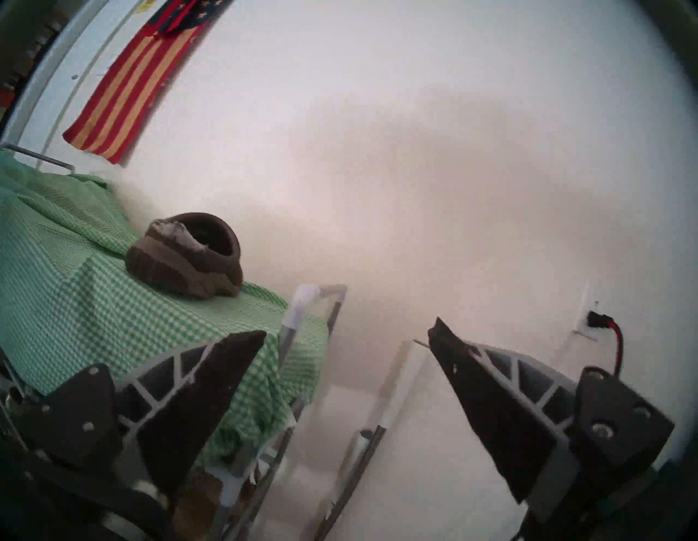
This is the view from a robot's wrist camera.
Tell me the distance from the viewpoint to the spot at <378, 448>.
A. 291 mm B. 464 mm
B. 464 mm
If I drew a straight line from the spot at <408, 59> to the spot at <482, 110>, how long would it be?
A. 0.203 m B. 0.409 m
A. 0.203 m
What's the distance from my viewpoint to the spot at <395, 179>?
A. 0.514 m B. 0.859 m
A. 0.514 m
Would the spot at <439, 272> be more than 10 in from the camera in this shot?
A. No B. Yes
B. Yes
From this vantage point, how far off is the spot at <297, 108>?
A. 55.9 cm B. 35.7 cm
A. 55.9 cm
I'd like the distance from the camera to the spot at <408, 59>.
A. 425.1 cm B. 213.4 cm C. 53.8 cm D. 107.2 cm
C. 53.8 cm
